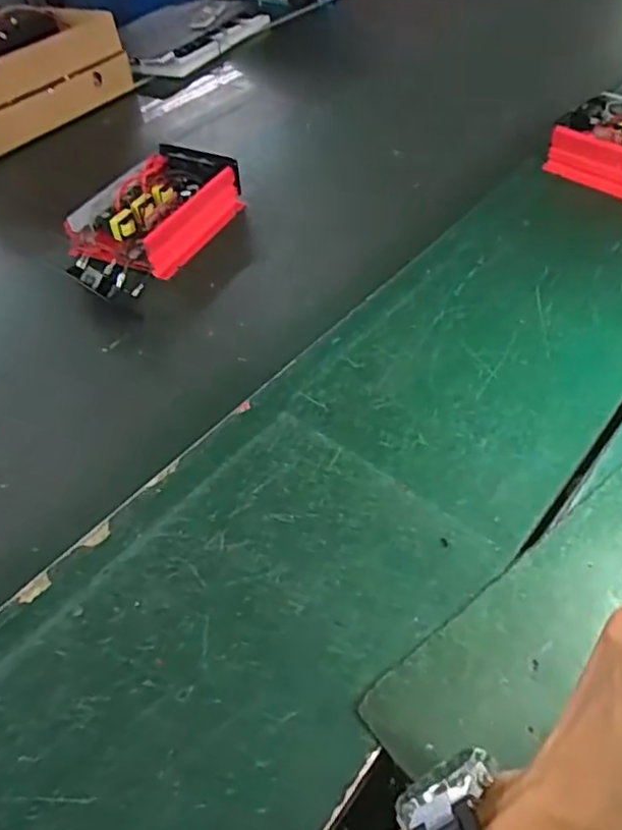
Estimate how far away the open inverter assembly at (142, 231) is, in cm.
85.6
